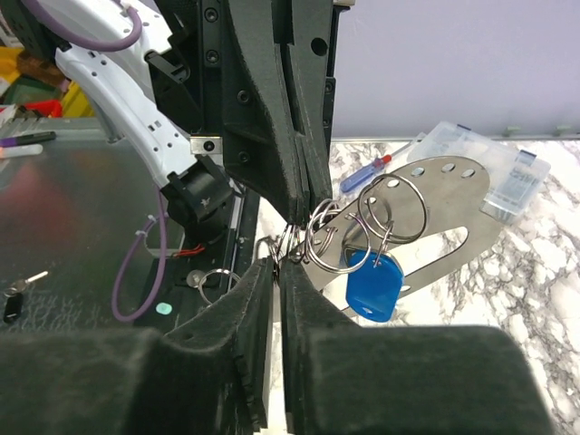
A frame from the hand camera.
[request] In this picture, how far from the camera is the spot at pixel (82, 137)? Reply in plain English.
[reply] Around 77.6 cm.
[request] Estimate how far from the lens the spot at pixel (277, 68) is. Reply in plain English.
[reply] That's 14.7 cm.
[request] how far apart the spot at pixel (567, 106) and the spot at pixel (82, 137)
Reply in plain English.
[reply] Estimated: 101.7 cm.
